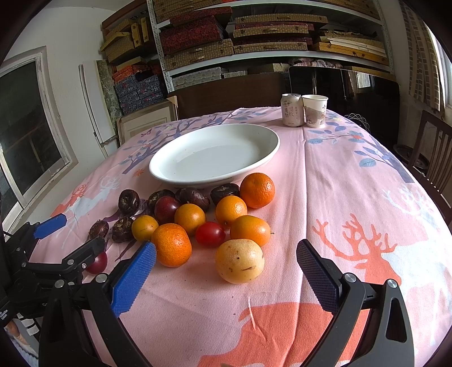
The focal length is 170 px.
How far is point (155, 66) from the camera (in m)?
1.21
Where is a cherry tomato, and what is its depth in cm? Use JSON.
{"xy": [209, 235], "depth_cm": 17.7}
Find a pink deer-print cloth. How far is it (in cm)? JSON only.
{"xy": [346, 195], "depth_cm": 19.8}
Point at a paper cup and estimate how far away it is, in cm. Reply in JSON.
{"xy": [314, 103], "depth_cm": 35.8}
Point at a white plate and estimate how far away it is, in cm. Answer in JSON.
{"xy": [211, 155], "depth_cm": 35.9}
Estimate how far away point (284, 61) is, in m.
1.02
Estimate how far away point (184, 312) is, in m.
0.13
